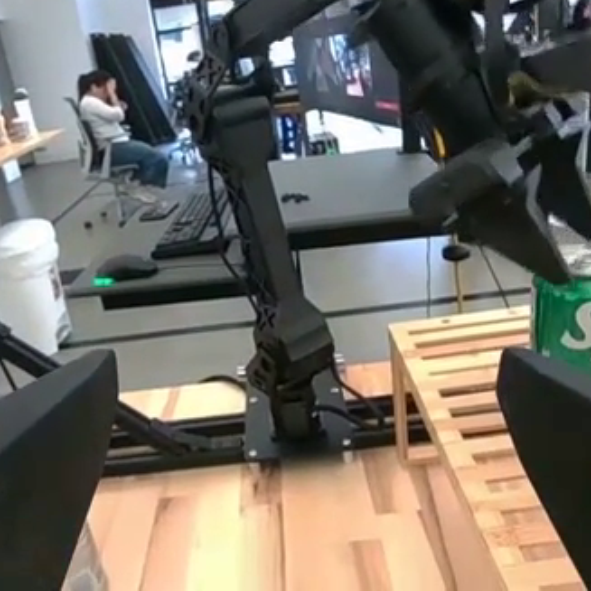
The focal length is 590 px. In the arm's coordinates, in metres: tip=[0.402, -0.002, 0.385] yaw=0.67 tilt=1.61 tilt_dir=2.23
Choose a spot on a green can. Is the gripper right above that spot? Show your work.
Green can: pixel (582, 331)
Spot straight below the gripper: below the picture
Error right in the picture ~ 0.184 m
Error up in the picture ~ 0.246 m
Picture right, in the arm's axes = (cos(yaw), sin(yaw)) = (cos(0.67), sin(0.67)) = (0.784, 0.621)
Picture up, in the arm's axes = (-sin(yaw), cos(yaw)) = (-0.621, 0.784)
Move = error right * picture right + error up * picture up = 0.184 * (0.784, 0.621) + 0.246 * (-0.621, 0.784) = (-0.009, 0.307) m
Target = tip + move = (0.402, -0.002) + (-0.009, 0.307) = (0.393, 0.305) m
Distance to move = sqrt((-0.009)**2 + 0.307**2) = 0.307 m
Lined up (within 0.02 m)? 0.307 >= 0.02, so no
